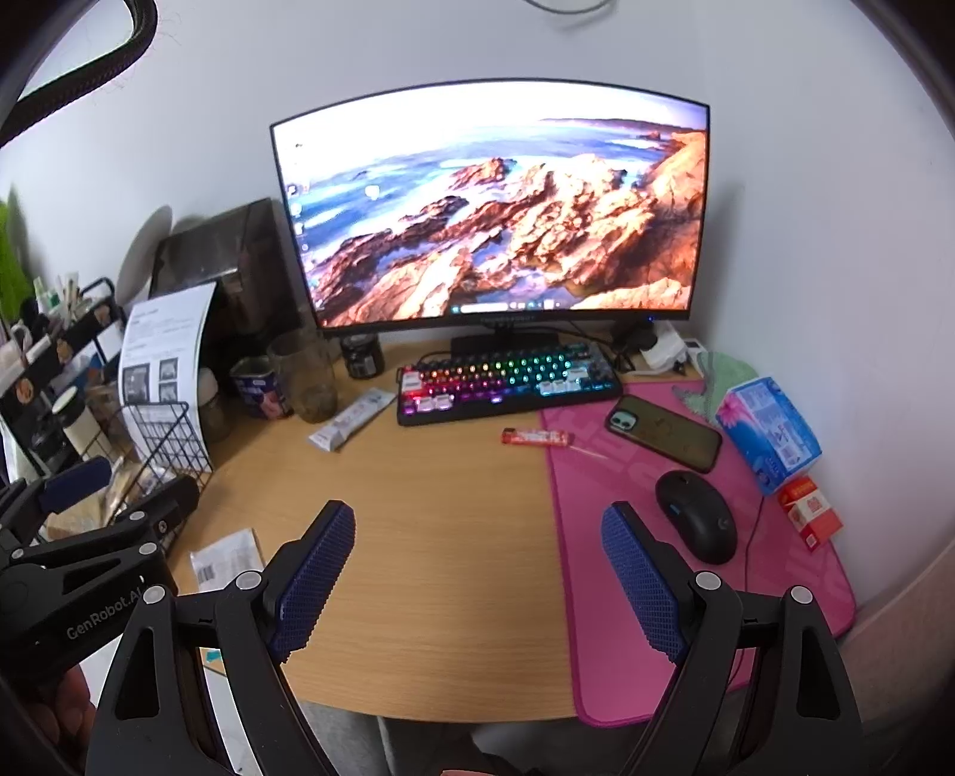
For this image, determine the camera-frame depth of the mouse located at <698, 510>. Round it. about 31 cm
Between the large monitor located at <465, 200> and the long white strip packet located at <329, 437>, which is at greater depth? the long white strip packet
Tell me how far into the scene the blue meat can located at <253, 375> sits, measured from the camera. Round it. about 47 cm
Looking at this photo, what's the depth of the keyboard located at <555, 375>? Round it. about 51 cm
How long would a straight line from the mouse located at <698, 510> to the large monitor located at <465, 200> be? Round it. about 43 cm
